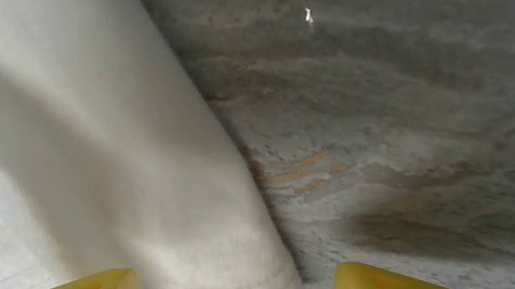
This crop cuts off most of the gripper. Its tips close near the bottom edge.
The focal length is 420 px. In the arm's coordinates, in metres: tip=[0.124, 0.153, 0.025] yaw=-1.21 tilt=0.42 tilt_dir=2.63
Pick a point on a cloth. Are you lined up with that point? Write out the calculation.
Cloth: at (57, 154)
Spot straight below the gripper: (244, 260)
Gap right in the image ≈ -0.042 m
Gap up in the image ≈ 0.023 m
Image right, in the arm's axes = (cos(yaw), sin(yaw)) = (cos(-1.21), sin(-1.21)) = (0.353, -0.936)
Image up, in the arm's axes = (-sin(yaw), cos(yaw)) = (0.936, 0.353)
Move = gap right × image right + gap up × image up = -0.042 × (0.353, -0.936) + 0.023 × (0.936, 0.353) = (0.007, 0.047) m
New position = tip + move = (0.124, 0.153) + (0.007, 0.047) = (0.131, 0.200) m
Length of the move = √(0.007² + 0.047²) = 0.048 m
Lined up (within 0.02 m)? 0.048 ≥ 0.02, so no
